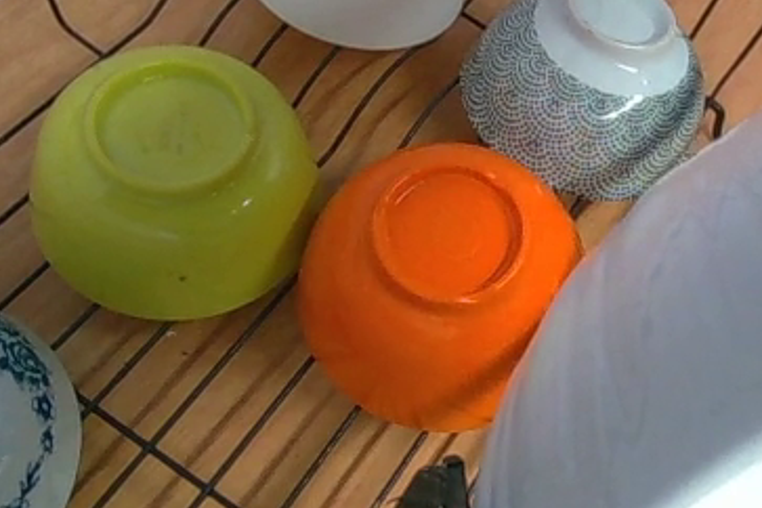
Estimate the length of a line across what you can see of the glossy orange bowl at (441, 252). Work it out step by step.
Real size ≈ 10.6 cm
Edge pixels: (359, 404), (495, 153)
Size in pixels = √((495 - 359)² + (404 - 153)²) = 285 px
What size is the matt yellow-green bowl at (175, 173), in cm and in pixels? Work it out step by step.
Real size ≈ 10.0 cm
Edge pixels: (32, 183), (315, 183)
Size in pixels = 315 - 32 = 283 px
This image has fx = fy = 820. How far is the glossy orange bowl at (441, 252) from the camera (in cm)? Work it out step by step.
Depth = focal length × real size / size in pixels = 820 × 10.6 / 285 = 30.5 cm
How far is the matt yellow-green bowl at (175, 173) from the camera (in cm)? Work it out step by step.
Depth = focal length × real size / size in pixels = 820 × 10.0 / 283 = 29.0 cm
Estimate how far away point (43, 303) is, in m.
0.33
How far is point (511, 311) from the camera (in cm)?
28.3
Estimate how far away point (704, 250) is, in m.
0.07
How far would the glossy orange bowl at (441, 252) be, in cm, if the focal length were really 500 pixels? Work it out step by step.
Depth = focal length × real size / size in pixels = 500 × 10.6 / 285 = 18.6 cm
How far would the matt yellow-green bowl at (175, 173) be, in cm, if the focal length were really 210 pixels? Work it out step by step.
Depth = focal length × real size / size in pixels = 210 × 10.0 / 283 = 7.4 cm
